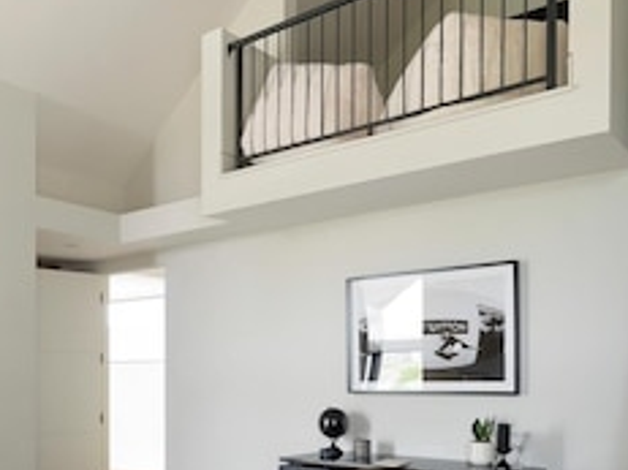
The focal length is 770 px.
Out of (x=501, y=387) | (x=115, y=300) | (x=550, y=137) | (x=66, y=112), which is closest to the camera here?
(x=550, y=137)

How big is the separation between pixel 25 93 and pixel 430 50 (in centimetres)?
252

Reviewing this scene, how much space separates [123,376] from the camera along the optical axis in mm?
8961

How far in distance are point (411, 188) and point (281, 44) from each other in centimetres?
145

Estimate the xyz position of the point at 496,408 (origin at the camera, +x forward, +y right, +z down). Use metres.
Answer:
(4.53, 1.01, 1.02)

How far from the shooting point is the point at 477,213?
4772mm

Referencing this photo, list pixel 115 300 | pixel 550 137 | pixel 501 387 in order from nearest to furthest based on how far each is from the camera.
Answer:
pixel 550 137
pixel 501 387
pixel 115 300

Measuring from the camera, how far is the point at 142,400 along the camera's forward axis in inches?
344

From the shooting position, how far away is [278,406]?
17.4 feet

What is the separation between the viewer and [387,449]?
15.8 ft

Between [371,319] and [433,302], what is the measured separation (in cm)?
41

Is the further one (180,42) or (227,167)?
(180,42)

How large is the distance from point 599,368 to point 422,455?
1104 mm

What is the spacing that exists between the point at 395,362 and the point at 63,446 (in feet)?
9.72

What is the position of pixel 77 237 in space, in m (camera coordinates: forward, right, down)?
(5.57, -1.77, 0.03)

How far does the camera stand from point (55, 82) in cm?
510

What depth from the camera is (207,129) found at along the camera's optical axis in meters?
4.79

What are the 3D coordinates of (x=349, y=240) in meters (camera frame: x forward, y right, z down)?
(5.21, 0.20, 0.07)

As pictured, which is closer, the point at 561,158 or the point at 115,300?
the point at 561,158

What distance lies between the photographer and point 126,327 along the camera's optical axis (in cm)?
902

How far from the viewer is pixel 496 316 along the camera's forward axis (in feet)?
15.0

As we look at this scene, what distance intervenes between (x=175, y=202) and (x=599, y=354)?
3065 mm

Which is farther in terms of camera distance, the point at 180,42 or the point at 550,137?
the point at 180,42
